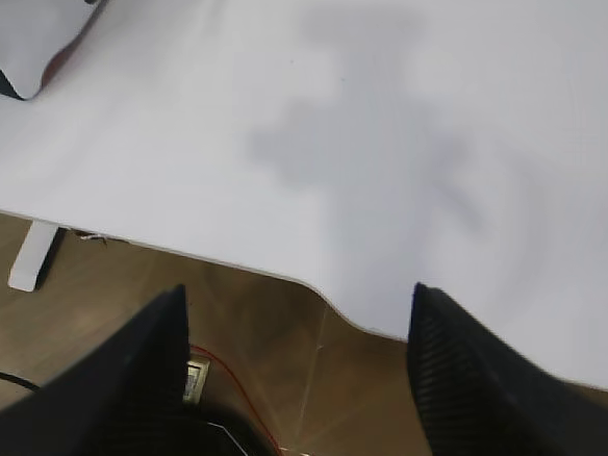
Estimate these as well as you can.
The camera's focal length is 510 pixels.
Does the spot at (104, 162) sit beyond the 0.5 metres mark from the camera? no
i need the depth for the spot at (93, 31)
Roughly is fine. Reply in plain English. The estimated depth of the spot at (93, 31) from the camera is 46 centimetres.
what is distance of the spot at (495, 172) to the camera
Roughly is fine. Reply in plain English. The estimated depth of the spot at (495, 172) from the camera is 41 centimetres.
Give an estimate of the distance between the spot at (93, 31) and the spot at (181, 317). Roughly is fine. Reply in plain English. Between the spot at (93, 31) and the spot at (181, 317), the distance is 43 centimetres.
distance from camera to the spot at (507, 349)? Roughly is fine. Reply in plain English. The spot at (507, 349) appears at a camera distance of 9 centimetres.
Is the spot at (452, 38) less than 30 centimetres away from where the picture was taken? no
